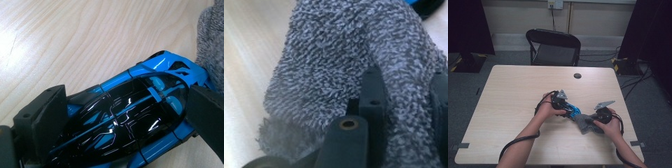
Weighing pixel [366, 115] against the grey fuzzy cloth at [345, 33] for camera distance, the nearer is pixel [366, 115].
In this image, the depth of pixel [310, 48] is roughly 0.103 metres.
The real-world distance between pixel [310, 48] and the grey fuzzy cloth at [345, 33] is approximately 0.016 metres.
